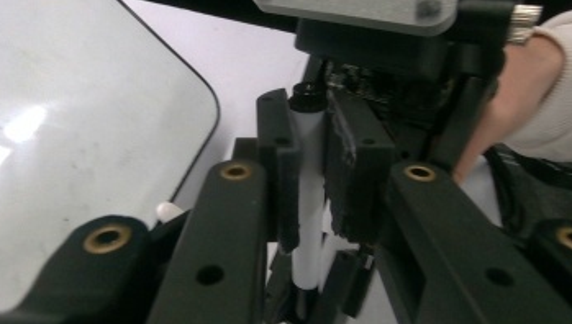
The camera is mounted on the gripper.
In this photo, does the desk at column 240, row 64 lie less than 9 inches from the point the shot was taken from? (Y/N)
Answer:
N.
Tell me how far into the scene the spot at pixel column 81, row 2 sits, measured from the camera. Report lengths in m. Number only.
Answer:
0.228
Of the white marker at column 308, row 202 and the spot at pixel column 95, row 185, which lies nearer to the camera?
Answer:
white marker at column 308, row 202
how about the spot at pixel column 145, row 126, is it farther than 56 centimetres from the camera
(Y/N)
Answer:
N.
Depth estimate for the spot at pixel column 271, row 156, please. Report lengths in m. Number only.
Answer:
0.085
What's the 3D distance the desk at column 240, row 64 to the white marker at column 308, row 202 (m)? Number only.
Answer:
0.314
